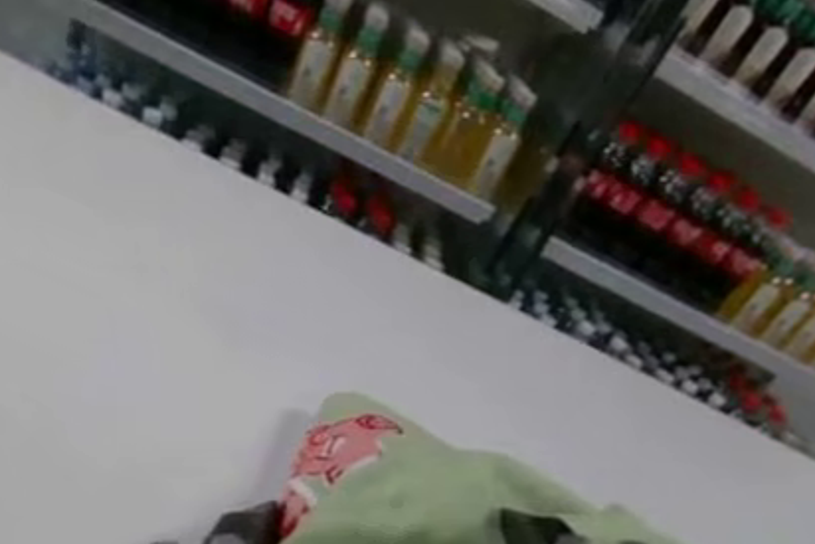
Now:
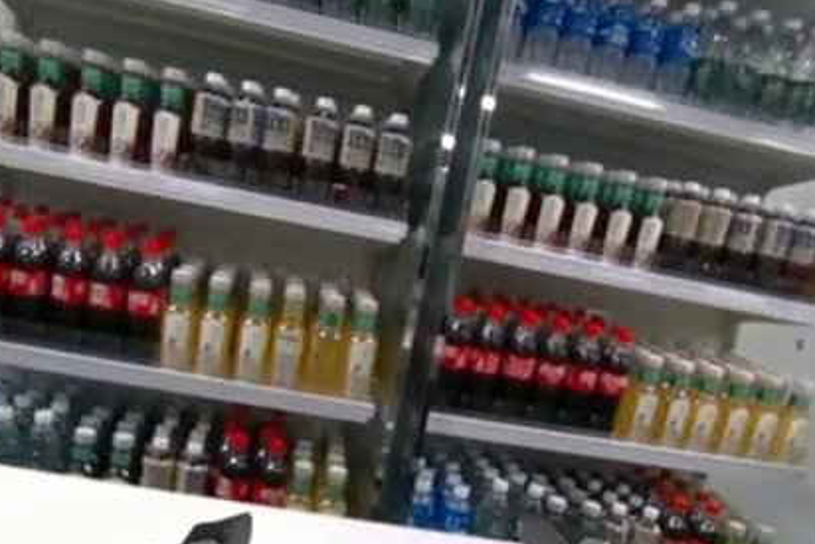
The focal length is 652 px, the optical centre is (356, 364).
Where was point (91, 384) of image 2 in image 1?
[202, 93]
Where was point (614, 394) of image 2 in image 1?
[737, 275]
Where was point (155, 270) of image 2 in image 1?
out of view
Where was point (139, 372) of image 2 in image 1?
[260, 96]
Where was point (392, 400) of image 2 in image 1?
[516, 209]
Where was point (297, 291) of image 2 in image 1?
[455, 56]
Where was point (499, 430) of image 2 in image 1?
[607, 273]
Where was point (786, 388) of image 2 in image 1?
out of view
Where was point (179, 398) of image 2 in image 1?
[285, 140]
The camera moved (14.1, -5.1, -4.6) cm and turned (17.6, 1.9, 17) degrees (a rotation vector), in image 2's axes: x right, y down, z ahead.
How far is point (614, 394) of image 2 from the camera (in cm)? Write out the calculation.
Match in image 1: (737, 275)
Lens distortion: small
With the camera's turn undone = (737, 275) rotated by (-17.6, -1.9, -17) degrees = (690, 372)
Disparity in x = 690 - 614 = 76 px
Pixels from centre = 690 - 356 = 334 px
Depth = (focal length * move right - pixels from centre * move ahead) / disparity = (652 * 14.1 - 334 * (-4.6)) / 76 = (9193.2 - (-1536.4)) / 76 = 10729.6 / 76 = 141.2 cm
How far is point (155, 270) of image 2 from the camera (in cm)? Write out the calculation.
Match in image 1: out of view, so can't triangulate
Estimated depth ~ 123.4 cm
